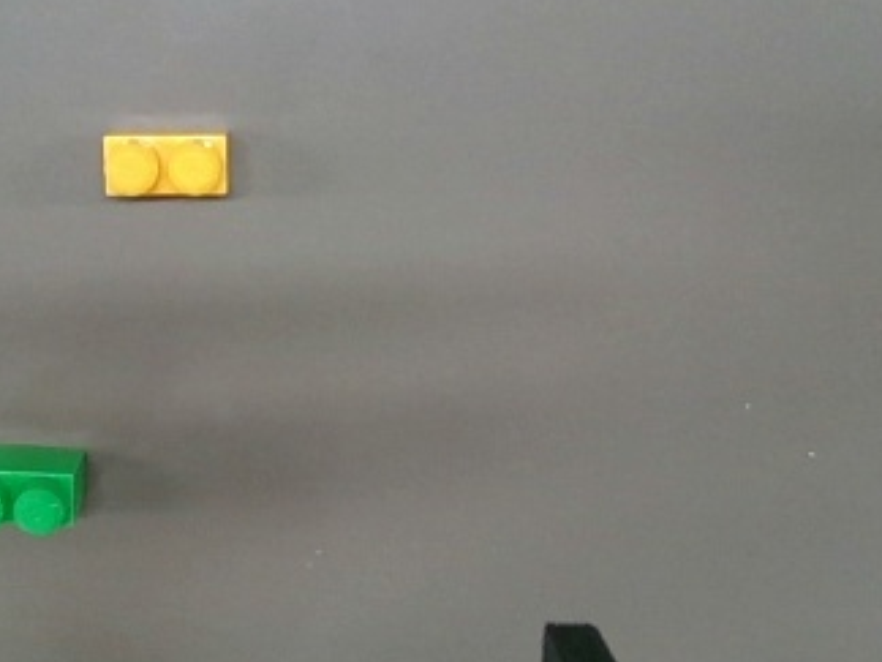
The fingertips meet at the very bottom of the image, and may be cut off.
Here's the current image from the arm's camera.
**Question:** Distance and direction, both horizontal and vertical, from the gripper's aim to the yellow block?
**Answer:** 2.8 inches left / 2.8 inches up.

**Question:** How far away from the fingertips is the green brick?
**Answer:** Roughly 17.1 inches.

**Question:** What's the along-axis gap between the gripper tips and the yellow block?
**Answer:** Roughly 14.7 inches.

